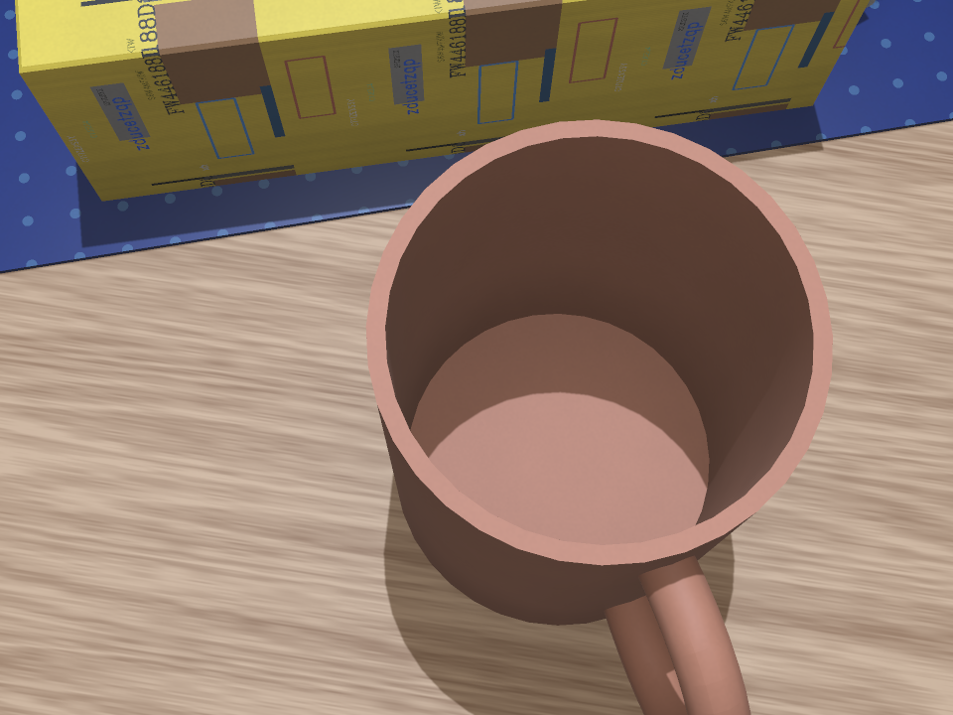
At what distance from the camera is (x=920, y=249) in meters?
0.311

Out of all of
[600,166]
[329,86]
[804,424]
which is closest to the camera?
[804,424]

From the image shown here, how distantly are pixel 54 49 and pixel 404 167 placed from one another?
0.296 feet

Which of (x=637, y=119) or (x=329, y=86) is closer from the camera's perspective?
(x=329, y=86)

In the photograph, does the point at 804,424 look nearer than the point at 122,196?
Yes

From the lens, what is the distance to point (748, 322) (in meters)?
0.241

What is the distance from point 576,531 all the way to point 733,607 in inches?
1.49

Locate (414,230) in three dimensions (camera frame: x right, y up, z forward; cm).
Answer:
(-1.0, 2.0, 21.0)

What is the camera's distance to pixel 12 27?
0.324 meters

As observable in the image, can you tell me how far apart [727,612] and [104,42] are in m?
0.175

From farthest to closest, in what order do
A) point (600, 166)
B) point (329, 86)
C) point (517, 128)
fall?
point (517, 128)
point (329, 86)
point (600, 166)

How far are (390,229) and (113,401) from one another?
7.5cm

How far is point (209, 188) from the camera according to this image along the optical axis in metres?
0.312

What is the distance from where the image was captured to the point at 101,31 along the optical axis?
25.4 cm

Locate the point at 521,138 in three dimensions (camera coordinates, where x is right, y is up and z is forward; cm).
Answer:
(0.7, 3.6, 21.5)

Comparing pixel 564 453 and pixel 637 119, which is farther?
pixel 637 119

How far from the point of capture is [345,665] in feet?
0.926

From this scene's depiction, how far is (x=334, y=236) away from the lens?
1.019 ft

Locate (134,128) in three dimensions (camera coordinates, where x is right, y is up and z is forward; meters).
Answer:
(-0.073, 0.049, 0.279)

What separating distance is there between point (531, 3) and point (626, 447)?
0.324 ft

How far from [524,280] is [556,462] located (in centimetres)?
4.3

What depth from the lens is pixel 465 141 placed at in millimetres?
309

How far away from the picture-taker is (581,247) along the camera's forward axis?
0.262m
